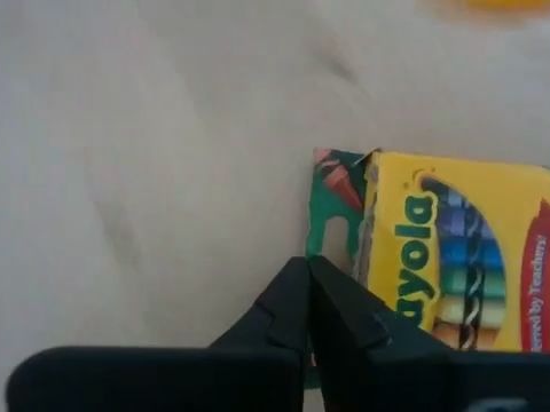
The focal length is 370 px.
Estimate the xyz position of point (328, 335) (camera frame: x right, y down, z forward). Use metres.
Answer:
(0.011, 0.028, 0.080)

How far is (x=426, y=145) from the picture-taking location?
115 mm

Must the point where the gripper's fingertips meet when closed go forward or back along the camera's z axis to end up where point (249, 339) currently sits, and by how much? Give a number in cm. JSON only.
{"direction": "back", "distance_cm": 4.9}

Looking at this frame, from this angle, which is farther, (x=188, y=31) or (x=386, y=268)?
(x=188, y=31)

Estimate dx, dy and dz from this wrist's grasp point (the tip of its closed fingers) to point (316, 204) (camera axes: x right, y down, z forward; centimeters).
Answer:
(0.4, -2.1, 0.4)

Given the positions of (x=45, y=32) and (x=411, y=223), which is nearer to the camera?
(x=411, y=223)

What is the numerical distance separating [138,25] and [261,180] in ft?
0.229

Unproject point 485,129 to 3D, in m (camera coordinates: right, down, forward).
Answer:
(0.065, -0.023, 0.114)

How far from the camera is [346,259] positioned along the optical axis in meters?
0.112

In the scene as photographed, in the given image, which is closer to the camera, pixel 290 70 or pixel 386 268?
pixel 386 268

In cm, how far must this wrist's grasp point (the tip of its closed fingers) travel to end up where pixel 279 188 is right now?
2.8

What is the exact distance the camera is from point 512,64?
4.55 inches

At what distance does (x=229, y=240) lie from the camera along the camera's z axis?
0.385ft

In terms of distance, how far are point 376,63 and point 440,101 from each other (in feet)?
0.077

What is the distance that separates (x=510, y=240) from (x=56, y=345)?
0.139 metres

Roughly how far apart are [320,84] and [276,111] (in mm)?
17

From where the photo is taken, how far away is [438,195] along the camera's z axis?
0.325ft

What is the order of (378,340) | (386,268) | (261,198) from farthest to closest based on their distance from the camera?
(261,198)
(386,268)
(378,340)

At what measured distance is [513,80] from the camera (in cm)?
11.5

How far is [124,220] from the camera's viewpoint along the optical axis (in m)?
0.121

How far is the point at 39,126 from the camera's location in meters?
0.127

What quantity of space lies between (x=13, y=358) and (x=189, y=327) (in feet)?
0.199

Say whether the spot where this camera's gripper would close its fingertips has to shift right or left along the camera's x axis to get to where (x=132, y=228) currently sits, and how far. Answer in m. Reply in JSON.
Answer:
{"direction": "left", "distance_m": 0.055}

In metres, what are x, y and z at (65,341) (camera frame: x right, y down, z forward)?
(-0.068, 0.044, 0.118)

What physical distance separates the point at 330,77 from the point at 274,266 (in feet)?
0.207

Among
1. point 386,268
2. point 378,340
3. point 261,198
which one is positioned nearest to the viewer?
point 378,340

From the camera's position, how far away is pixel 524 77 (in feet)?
0.377
